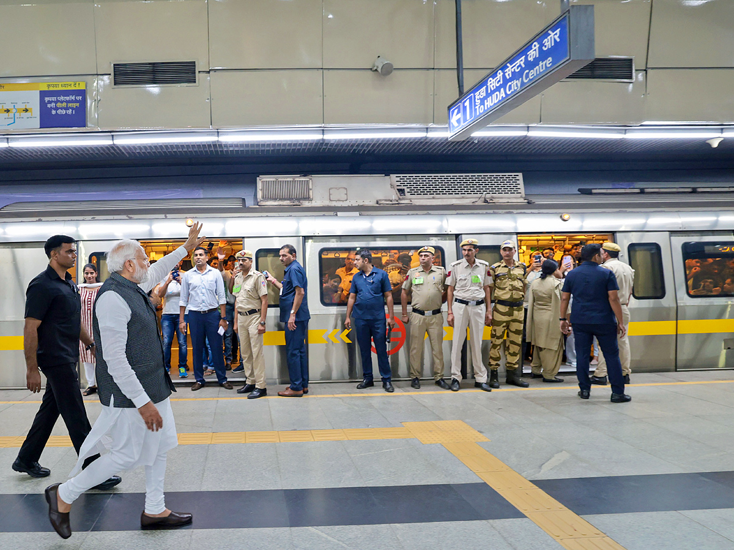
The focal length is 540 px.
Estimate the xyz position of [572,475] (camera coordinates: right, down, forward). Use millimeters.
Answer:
(1467, 1432, 3830)

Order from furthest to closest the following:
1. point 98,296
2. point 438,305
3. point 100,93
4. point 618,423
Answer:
point 100,93 → point 438,305 → point 618,423 → point 98,296

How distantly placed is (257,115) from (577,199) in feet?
16.5

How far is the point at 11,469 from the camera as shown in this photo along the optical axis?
4.05 m

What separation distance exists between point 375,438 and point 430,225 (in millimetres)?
3496

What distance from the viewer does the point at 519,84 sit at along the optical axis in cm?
473

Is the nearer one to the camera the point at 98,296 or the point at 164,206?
the point at 98,296

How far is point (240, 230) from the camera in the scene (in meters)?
7.21

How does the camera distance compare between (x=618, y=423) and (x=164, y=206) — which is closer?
(x=618, y=423)

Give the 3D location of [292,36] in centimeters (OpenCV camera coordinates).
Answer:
(-115, -364, 820)

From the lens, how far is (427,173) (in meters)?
9.12

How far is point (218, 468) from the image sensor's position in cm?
404

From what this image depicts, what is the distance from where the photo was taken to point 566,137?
8445mm

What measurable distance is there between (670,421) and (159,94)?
8.01 meters

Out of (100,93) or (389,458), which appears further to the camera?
(100,93)

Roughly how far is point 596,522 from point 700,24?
878 centimetres

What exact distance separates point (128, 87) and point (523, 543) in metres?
8.17

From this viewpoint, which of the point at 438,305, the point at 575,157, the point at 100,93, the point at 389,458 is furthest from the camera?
the point at 575,157

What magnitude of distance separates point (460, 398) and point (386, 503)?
3125 mm

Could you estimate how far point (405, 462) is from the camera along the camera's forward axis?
4.14 m

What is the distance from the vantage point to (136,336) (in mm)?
2945

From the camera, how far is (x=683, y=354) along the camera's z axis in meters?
7.64

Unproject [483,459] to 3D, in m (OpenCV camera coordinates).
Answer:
(0.91, 1.44, 4.18)
